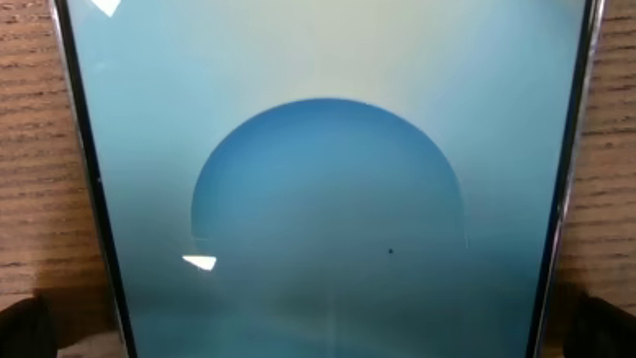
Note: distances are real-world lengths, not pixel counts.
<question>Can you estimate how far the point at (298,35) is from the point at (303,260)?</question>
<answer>roughly 37 mm</answer>
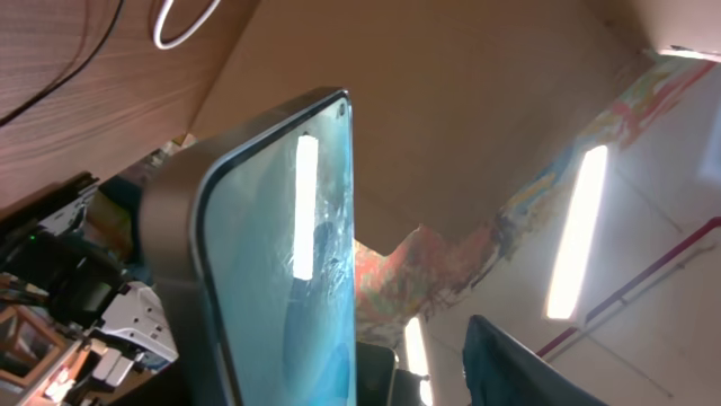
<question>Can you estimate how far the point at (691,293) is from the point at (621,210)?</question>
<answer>roughly 614 mm</answer>
